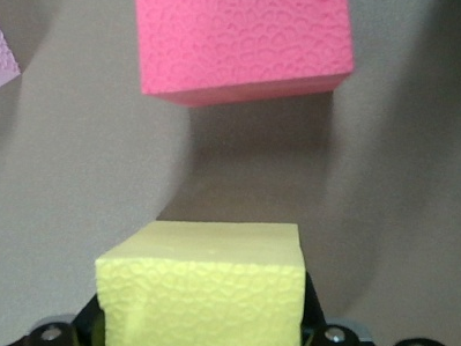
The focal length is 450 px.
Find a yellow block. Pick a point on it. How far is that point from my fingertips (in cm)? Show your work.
Where the fingertips would meet: at (209, 306), depth: about 16.4 cm
Yellow block: at (202, 299), depth: about 12.0 cm
Ahead = object depth - fingertip depth = 12.0 - 16.4 = -4.4 cm
Right of the fingertips: about 0.1 cm
Down from the fingertips: about -1.9 cm
Straight-line distance = sqrt(ahead^2 + right^2 + down^2) = sqrt((-4.4)^2 + 0.1^2 + (-1.9)^2) = 4.8 cm
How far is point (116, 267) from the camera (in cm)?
12.3
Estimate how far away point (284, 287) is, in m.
0.12
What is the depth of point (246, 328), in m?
0.12
